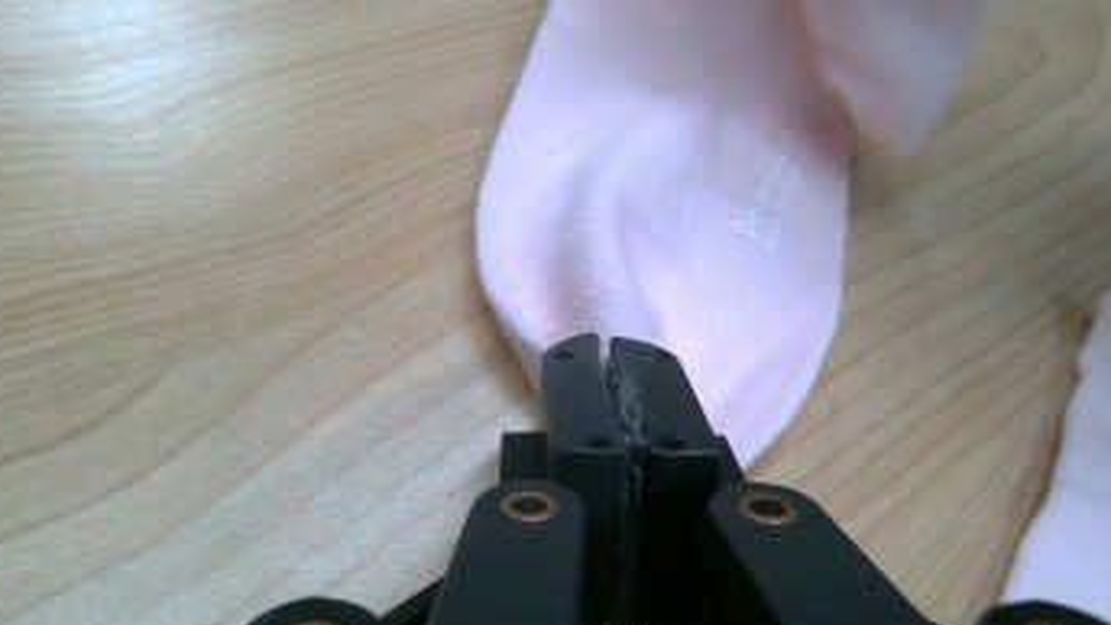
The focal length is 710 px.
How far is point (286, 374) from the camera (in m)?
0.105
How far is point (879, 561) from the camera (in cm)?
11.8
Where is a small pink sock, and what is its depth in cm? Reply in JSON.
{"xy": [665, 202], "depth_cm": 13.1}
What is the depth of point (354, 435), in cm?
10.3
